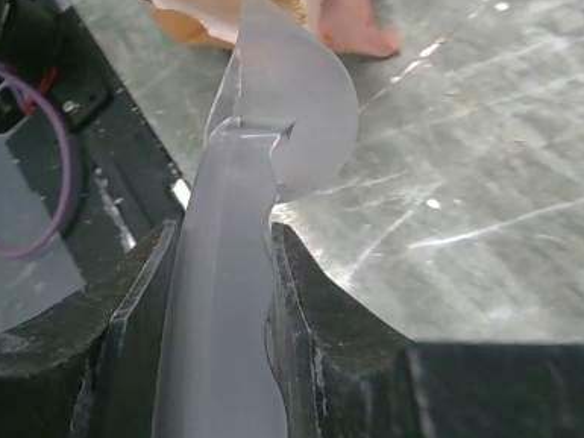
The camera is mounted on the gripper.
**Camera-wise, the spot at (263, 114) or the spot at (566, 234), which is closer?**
The spot at (263, 114)

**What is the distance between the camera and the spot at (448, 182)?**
Roughly 400 mm

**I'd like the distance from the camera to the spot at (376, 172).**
Roughly 417 mm

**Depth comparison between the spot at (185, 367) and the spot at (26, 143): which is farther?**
The spot at (26, 143)

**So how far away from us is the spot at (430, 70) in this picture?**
Roughly 414 mm

